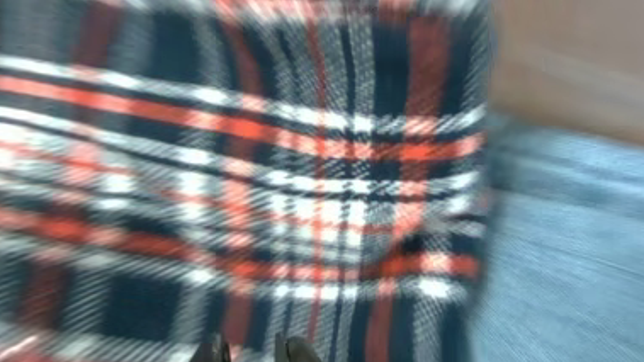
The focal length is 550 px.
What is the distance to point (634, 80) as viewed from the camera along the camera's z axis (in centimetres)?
21.8

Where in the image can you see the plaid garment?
(167, 145)

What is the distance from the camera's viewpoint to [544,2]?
0.735 feet

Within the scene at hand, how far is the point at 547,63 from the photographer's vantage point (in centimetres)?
22.0

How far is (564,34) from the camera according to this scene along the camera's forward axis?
22.1 cm

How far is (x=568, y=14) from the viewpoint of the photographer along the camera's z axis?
22.3 cm

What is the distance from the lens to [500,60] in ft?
0.73

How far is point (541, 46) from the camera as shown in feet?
0.73

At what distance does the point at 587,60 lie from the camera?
0.22 meters
